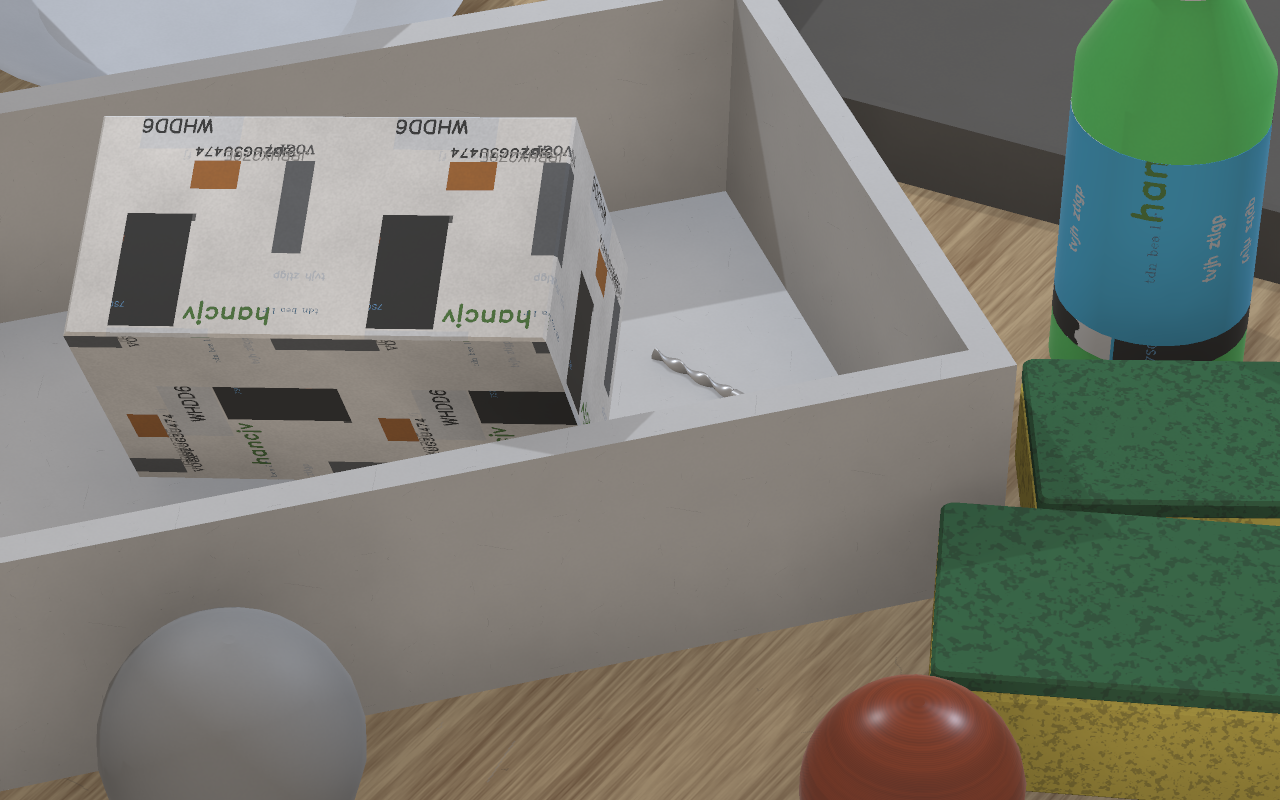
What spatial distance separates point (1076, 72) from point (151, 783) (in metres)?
0.341

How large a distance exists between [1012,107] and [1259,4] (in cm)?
10.1

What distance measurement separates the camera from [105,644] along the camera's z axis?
4.324 feet

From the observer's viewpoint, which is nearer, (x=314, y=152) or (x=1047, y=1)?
(x=314, y=152)

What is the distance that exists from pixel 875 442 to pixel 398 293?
0.432ft

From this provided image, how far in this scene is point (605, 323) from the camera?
4.592 ft

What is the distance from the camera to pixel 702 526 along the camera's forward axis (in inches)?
53.64

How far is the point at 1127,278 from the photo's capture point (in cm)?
144.7

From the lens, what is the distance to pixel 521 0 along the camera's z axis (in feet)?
5.353

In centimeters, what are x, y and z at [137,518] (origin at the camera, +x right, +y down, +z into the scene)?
(-12.6, 3.0, 130.6)

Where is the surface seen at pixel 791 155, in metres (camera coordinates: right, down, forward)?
(0.043, -0.070, 1.482)

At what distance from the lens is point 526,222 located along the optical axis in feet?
4.417

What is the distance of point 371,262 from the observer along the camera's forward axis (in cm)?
134.9

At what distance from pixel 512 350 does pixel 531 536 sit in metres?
0.049

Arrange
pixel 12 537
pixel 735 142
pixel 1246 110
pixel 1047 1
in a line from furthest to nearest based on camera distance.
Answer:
pixel 1047 1, pixel 735 142, pixel 1246 110, pixel 12 537

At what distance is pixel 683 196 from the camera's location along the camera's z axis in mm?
1544

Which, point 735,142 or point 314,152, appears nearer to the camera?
point 314,152
